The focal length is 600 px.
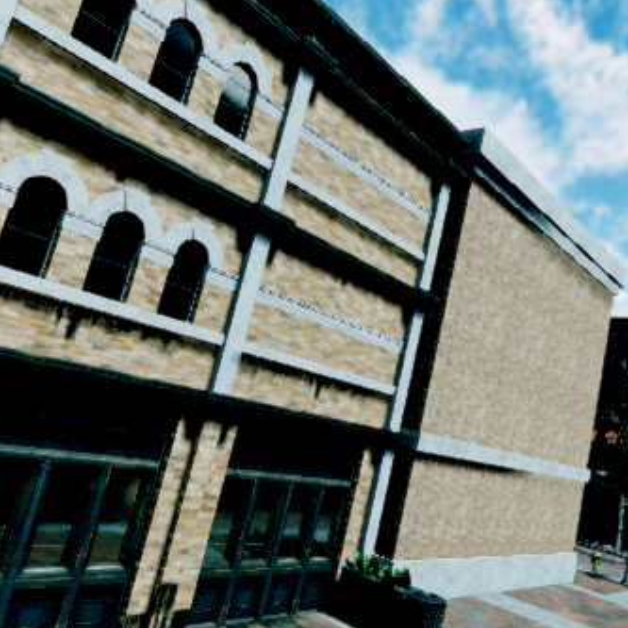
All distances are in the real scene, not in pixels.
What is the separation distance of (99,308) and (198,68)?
361 centimetres

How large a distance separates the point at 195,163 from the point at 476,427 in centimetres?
885

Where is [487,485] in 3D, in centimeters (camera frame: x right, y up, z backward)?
(435, -426, -1437)

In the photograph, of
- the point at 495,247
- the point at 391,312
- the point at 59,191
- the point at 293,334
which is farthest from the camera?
the point at 495,247

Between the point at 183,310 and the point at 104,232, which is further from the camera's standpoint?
the point at 183,310

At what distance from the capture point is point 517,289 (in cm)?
1497

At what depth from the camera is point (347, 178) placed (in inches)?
427

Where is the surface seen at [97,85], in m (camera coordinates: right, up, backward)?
(-2.54, 2.78, -8.05)

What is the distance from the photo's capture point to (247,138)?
947 cm

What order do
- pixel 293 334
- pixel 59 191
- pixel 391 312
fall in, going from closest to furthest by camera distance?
pixel 59 191, pixel 293 334, pixel 391 312

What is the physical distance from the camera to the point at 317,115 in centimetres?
1033

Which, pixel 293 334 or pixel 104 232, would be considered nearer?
pixel 104 232

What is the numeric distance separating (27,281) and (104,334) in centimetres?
109

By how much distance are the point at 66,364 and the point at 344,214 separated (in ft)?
16.8

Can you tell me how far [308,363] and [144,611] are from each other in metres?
4.23

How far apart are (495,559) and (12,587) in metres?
10.9

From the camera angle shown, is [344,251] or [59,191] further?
[344,251]

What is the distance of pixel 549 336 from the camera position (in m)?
16.3

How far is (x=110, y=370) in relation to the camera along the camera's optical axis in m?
8.04

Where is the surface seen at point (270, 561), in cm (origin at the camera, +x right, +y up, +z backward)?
(-64, -409, -1020)

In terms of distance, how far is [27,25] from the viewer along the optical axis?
747 cm

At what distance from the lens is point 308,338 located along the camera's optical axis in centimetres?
1037

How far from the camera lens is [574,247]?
16.8 metres
